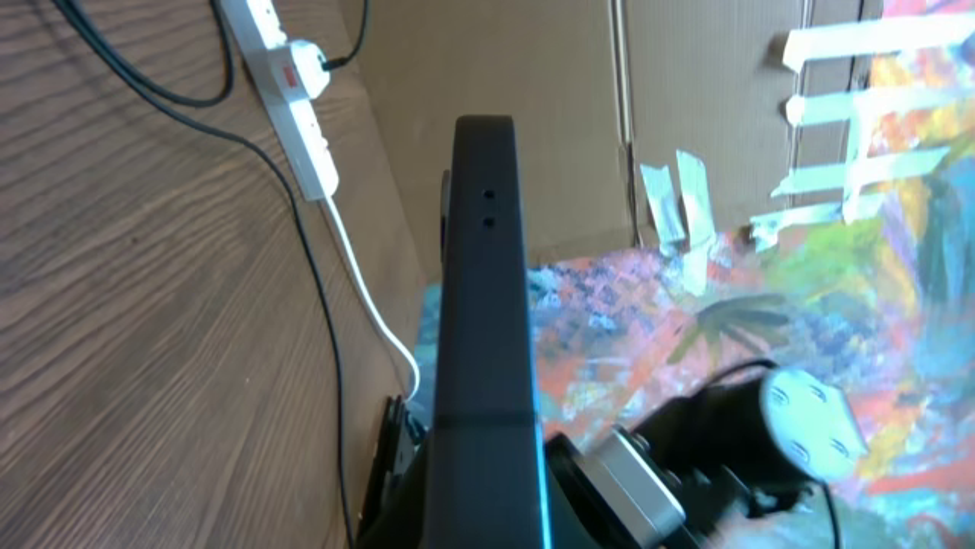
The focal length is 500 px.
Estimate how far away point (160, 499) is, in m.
0.27
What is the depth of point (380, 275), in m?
0.73
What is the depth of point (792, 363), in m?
1.19
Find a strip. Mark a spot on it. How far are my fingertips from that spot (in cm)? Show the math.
Where the fingertips would meet: at (484, 450), depth ~ 9.5 cm
Strip: at (891, 166), depth ~ 97.0 cm
Ahead = object depth - fingertip depth = 97.0 - 9.5 = 87.5 cm
Right of the fingertips ~ 80.0 cm
Down from the fingertips ~ -24.8 cm
Distance = sqrt(ahead**2 + right**2 + down**2) = sqrt(87.5**2 + 80.0**2 + (-24.8)**2) = 121.1 cm
